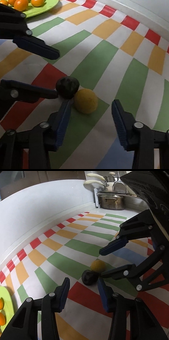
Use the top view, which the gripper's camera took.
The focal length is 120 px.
<question>Estimate the yellow fruit at (86, 101)'s real width, not how big it looks in the image.</question>
<answer>1.1 inches.</answer>
<question>From this vantage point, how far off is the yellow fruit at (86, 101)?</question>
<answer>4.9 inches.</answer>
